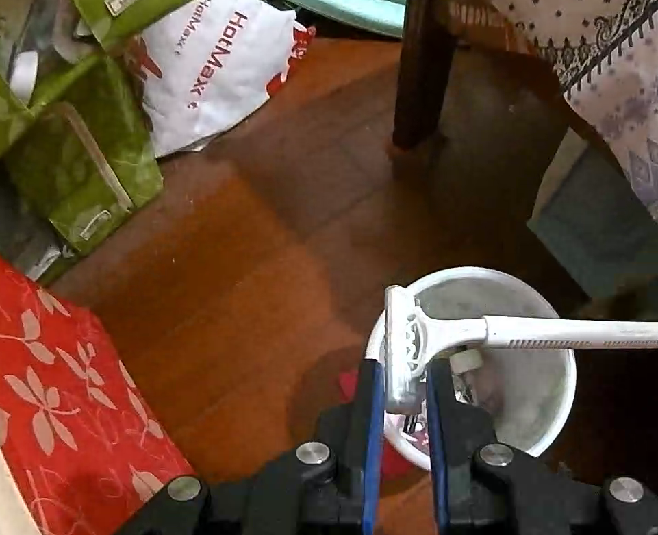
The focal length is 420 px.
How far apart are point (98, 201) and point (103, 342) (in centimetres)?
20.8

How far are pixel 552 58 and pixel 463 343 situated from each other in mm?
254

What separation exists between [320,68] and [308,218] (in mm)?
330

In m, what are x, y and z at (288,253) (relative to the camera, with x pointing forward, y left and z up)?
(0.596, 0.058, 0.020)

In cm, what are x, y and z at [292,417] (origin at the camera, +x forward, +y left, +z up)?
(50.9, 5.2, -18.8)

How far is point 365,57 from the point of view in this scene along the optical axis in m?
0.746

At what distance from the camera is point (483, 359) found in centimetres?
46.5

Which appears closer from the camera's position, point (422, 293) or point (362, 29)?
point (422, 293)

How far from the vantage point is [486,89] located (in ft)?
2.293

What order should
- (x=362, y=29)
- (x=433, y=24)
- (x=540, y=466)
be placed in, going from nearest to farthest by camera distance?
(x=540, y=466), (x=433, y=24), (x=362, y=29)

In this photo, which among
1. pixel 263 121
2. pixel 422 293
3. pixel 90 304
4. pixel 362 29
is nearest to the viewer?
pixel 422 293

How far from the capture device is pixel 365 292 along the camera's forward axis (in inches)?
22.21

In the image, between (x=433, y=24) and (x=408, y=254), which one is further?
(x=408, y=254)

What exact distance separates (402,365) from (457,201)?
1.749 feet

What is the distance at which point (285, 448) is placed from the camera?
49.4 cm

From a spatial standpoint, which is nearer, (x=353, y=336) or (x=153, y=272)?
(x=353, y=336)

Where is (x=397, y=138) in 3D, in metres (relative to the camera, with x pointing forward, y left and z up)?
(0.625, -0.102, 0.201)

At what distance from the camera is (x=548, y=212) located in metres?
0.531

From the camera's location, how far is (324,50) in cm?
76.0

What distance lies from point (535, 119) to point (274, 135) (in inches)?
18.32

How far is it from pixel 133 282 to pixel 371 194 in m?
0.389

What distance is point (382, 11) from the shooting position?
706mm

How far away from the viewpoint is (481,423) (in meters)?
0.085
